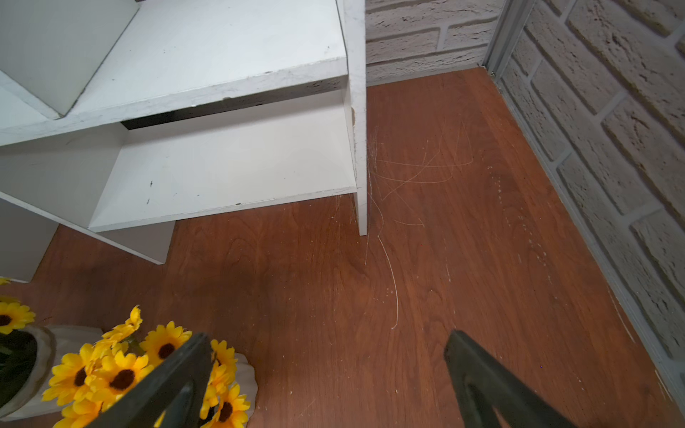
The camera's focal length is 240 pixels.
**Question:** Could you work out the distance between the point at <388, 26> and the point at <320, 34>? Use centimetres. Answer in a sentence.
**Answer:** The vector from the point at <388, 26> to the point at <320, 34> has a length of 40.6 cm.

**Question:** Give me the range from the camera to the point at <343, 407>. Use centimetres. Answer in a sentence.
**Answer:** The point at <343, 407> is at a depth of 26.8 cm.

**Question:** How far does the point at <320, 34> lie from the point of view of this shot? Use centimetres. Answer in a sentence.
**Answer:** The distance between the lens and the point at <320, 34> is 15.1 cm.

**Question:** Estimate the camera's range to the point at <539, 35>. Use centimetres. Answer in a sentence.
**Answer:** The point at <539, 35> appears at a camera distance of 39.6 cm.

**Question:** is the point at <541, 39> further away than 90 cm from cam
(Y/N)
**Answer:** N

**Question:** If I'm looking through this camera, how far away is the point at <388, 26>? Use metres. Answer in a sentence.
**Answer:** The estimated depth of the point at <388, 26> from the camera is 0.464 m.

